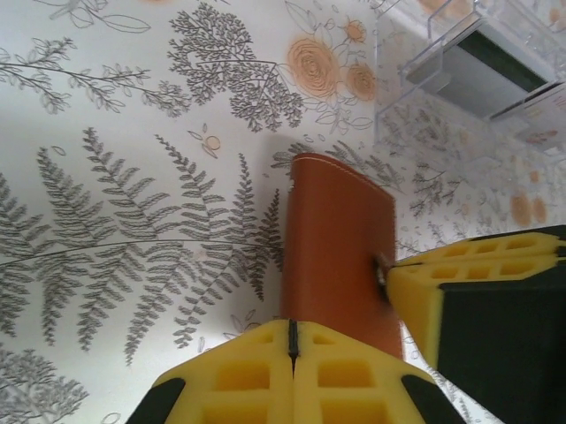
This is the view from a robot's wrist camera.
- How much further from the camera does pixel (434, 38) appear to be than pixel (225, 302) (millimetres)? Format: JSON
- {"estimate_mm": 129}
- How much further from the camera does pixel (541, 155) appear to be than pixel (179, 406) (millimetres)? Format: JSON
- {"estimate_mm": 325}
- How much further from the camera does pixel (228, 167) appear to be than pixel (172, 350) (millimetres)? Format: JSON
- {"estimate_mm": 26}
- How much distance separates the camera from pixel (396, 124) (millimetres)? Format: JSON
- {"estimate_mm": 255}
